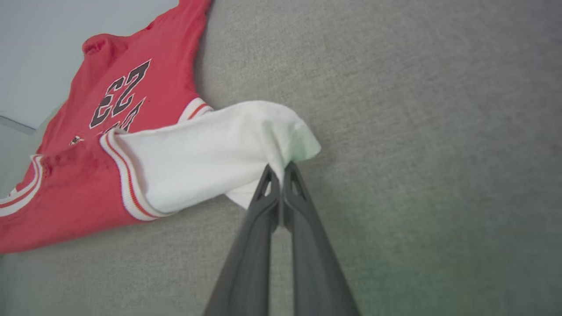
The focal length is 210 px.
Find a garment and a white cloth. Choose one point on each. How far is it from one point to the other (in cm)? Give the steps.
Garment: pixel (121, 179), depth ≈ 13.1 cm
White cloth: pixel (199, 158), depth ≈ 12.6 cm
Offset across the image ≈ 5.3 cm
Depth offset = 13.1 − 12.6 = 0.5 cm
Total distance = √(offset across the image² + depth offset²) = √(5.3² + 0.5²) = 5.3 cm
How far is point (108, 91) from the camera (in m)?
0.309
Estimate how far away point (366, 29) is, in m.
0.138
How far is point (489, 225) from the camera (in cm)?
8.3
